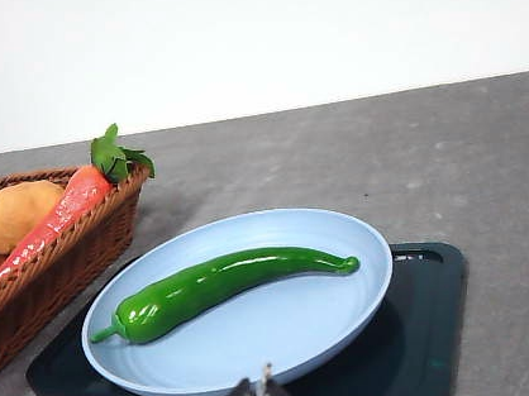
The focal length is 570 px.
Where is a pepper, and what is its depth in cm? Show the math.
Position in the image: (177, 297)
Edge pixels: (111, 323), (322, 251)
Size in the image = sqrt((322 - 111)^2 + (323 - 251)^2) = 223 px
True size ≈ 14.5 cm
Depth = focal length * true size / size in the image = 570 * 14.5 / 223 = 37.1 cm
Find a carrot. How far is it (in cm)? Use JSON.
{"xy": [87, 186], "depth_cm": 48.2}
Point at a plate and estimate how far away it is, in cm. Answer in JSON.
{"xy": [290, 323], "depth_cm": 35.1}
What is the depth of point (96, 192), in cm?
47.8
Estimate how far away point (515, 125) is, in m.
0.533
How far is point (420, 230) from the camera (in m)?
0.422
